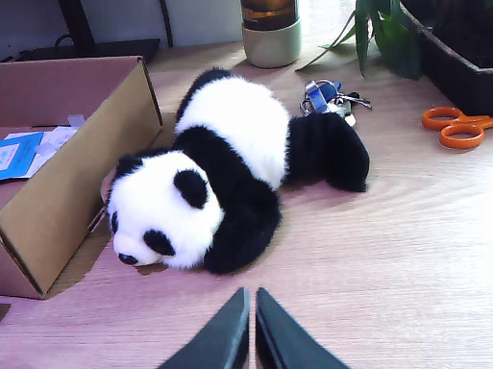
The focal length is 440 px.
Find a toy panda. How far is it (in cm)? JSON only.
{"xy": [219, 179], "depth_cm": 26.8}
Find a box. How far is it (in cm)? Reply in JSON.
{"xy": [56, 208], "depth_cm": 26.9}
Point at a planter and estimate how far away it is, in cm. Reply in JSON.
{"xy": [479, 54], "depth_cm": 38.7}
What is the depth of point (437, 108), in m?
0.361
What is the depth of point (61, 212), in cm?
27.4
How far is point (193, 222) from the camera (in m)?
0.247
